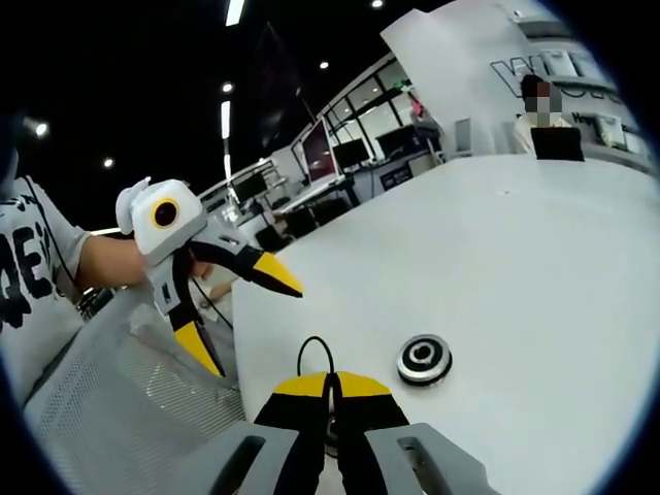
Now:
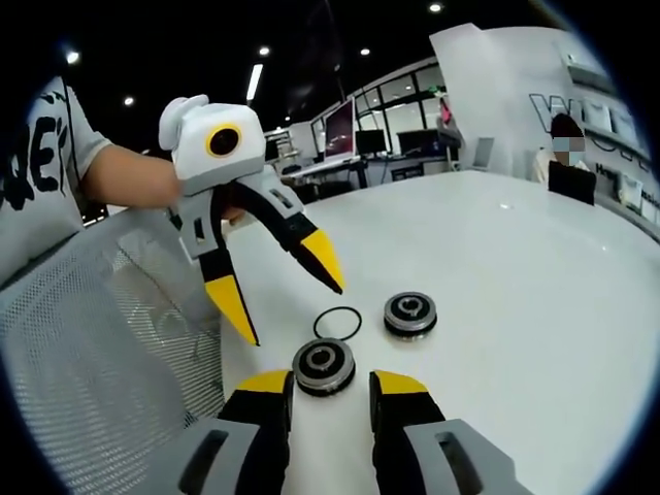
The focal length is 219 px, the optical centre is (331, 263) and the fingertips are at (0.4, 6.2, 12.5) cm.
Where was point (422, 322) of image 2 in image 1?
[438, 368]
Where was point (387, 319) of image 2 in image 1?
[401, 371]
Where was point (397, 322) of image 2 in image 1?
[412, 374]
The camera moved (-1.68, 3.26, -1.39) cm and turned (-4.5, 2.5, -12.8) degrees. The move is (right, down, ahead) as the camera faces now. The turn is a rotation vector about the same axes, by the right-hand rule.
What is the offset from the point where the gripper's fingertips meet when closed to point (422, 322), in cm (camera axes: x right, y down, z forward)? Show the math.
Match in image 1: (438, 368)
Lens distortion: too large to triangulate
Estimated depth ≈ 14.7 cm
Right of the camera ≈ 6.7 cm
Down from the camera ≈ 4.3 cm
From the fingertips = (right, down, depth) − fingertips = (6.7, 4.3, 14.7) − (0.4, 6.2, 12.5) = (6.3, -1.9, 2.2) cm
Would the fingertips close on that exact spot? no
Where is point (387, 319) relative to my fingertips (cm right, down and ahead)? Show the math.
Match in image 1: (401, 371)
Lens distortion: too large to triangulate
Estimated depth ≈ 16.2 cm
Right of the camera ≈ 4.3 cm
Down from the camera ≈ 4.3 cm
From the fingertips = (right, down, depth) − fingertips = (4.3, 4.3, 16.2) − (0.4, 6.2, 12.5) = (3.9, -1.9, 3.7) cm
Would the fingertips close on that exact spot? no
